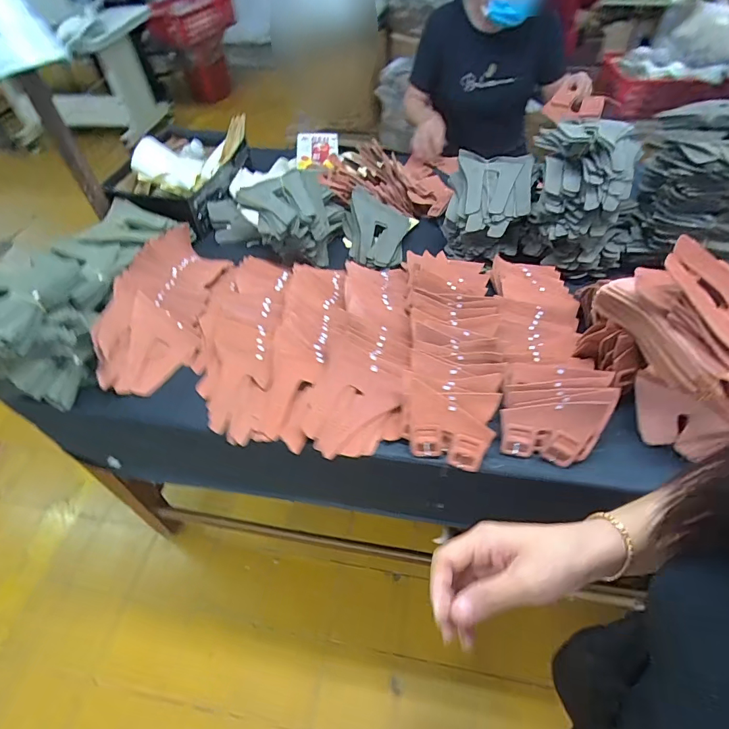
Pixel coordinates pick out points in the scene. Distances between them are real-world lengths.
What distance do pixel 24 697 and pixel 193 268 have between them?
1212 mm

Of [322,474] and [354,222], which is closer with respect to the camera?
[322,474]

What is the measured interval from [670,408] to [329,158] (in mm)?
904

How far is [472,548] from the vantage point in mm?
327

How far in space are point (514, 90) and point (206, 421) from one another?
1.314 metres

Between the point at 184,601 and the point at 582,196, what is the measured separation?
1436 millimetres

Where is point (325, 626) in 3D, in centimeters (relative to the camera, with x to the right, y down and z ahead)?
(-10.9, 72.8, 121.2)

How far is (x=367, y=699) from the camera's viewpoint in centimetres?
110.3

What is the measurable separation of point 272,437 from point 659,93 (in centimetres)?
254.4

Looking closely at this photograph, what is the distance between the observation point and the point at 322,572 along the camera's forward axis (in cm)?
129.0

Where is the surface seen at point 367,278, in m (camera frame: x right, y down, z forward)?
(0.006, -0.174, 0.882)

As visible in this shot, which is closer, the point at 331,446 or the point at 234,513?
the point at 331,446

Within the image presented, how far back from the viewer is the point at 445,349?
2.433 feet

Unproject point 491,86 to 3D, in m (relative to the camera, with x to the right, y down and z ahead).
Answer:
(0.368, -0.804, 1.263)

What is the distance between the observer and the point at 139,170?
3.383 ft

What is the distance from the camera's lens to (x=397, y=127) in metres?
2.412

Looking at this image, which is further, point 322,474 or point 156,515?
point 156,515

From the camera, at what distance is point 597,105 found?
1.068 m

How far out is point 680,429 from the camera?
0.663 meters

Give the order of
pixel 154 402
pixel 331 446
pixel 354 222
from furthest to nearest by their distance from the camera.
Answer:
pixel 354 222, pixel 154 402, pixel 331 446

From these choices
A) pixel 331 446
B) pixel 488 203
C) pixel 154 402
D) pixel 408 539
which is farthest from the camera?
pixel 408 539

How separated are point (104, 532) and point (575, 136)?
5.406 feet

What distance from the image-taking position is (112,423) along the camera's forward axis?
29.86 inches
